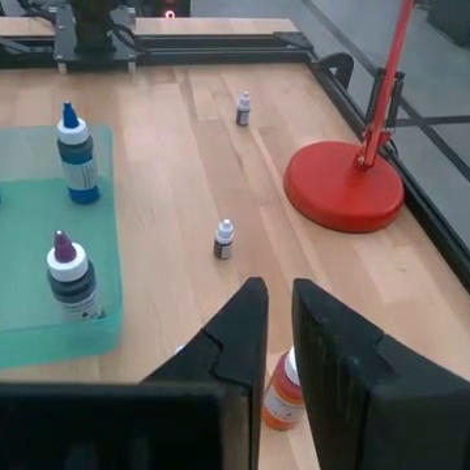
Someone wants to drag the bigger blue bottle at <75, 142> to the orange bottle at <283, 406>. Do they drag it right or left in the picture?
Right.
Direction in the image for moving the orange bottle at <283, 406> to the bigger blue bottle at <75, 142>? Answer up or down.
Up.
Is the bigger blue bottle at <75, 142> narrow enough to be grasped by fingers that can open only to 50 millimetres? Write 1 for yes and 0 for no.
1
